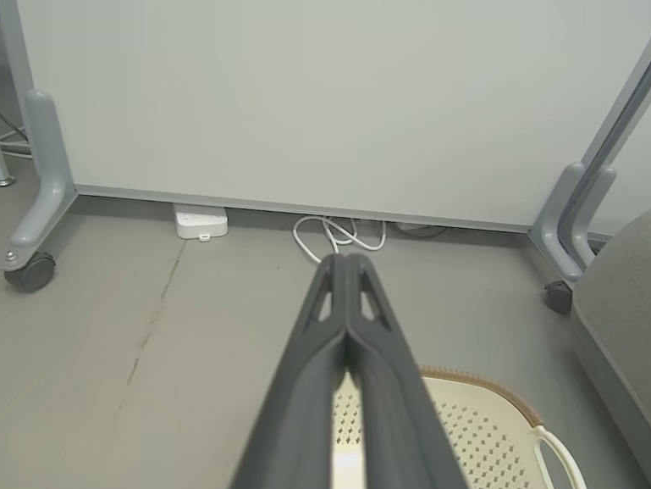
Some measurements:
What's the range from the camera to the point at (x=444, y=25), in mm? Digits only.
609
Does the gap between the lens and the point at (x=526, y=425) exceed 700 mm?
no
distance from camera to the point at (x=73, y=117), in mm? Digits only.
680
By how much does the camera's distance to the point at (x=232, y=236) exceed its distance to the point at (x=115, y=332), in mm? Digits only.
203
